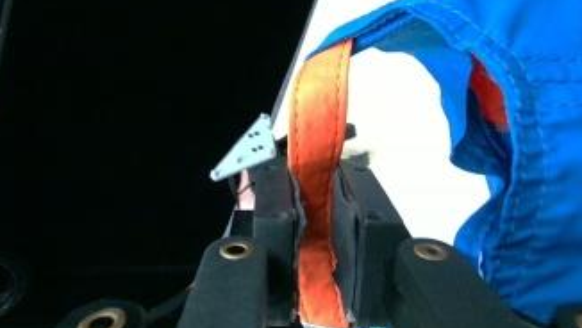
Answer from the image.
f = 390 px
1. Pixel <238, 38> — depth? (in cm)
126.5 cm
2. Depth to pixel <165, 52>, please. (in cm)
116.8 cm
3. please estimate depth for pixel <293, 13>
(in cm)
132.4 cm
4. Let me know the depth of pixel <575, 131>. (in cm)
9.6 cm
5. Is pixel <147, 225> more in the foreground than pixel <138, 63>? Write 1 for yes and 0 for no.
0
